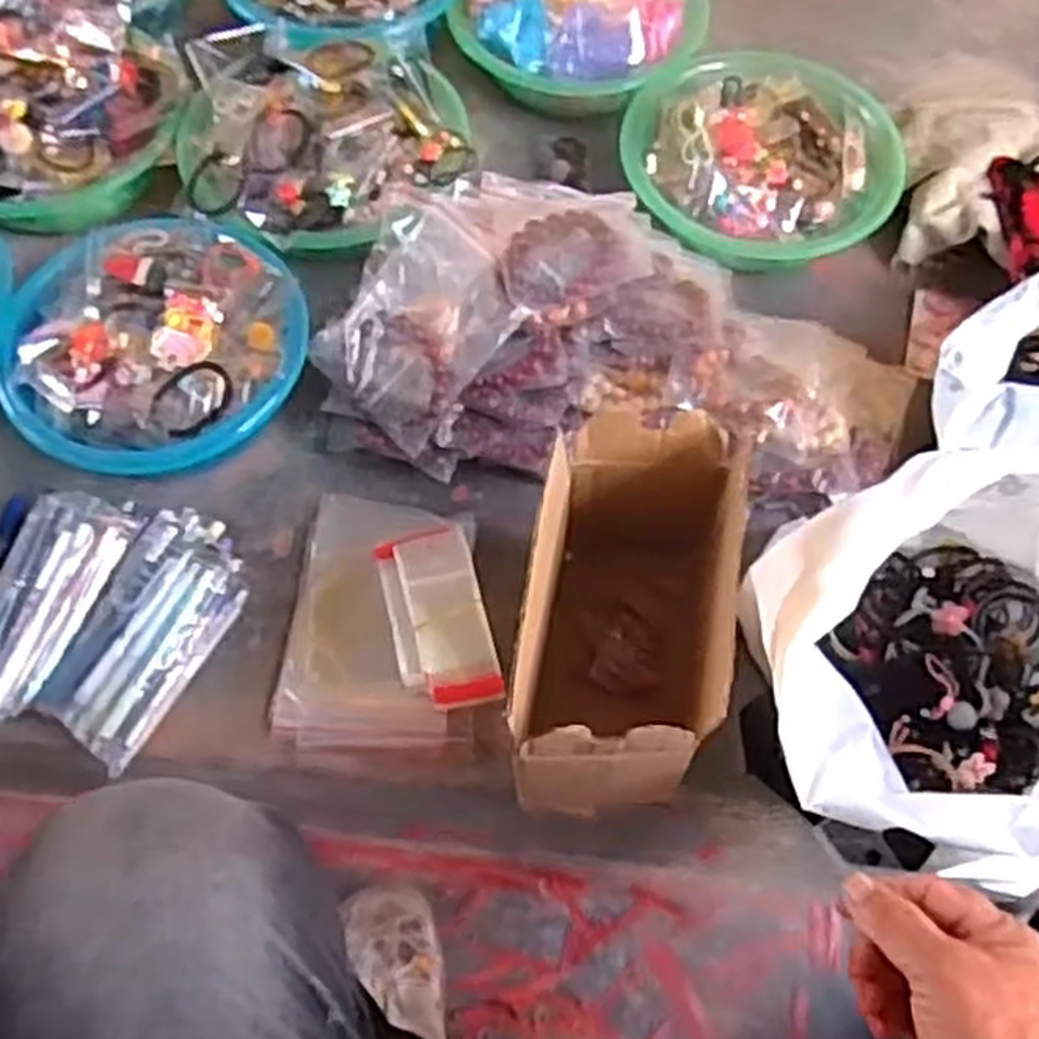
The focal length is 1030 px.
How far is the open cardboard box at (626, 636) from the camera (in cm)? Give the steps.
Edge pixels: (629, 406), (592, 816)
Physical span ≈ 26.6 cm
Span in the image = √((629 − 592)² + (816 − 406)²) = 412 px
Distance = focal length × physical span / span in the image = 1030 × 26.6 / 412 = 66.5 cm
